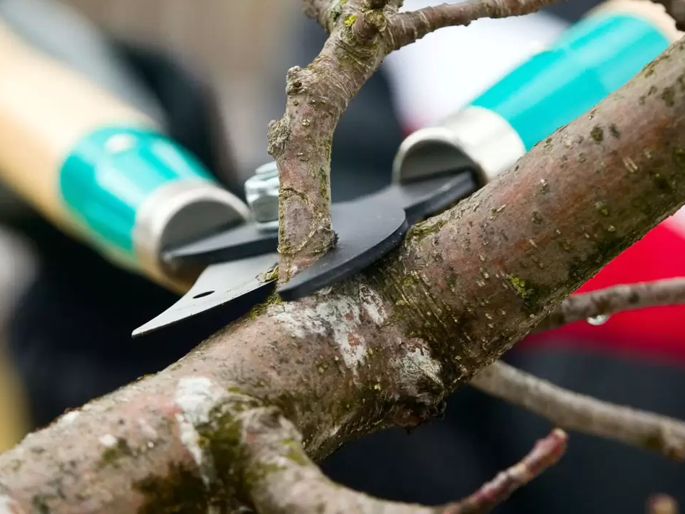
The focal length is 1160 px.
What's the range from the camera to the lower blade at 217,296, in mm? 349mm from the camera.
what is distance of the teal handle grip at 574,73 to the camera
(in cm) The depth is 42.3cm.
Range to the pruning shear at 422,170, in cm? Depth: 42.0cm.
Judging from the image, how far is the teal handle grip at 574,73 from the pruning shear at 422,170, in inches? Best guess: 2.6in.
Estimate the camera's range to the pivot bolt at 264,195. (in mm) It's 400mm away.
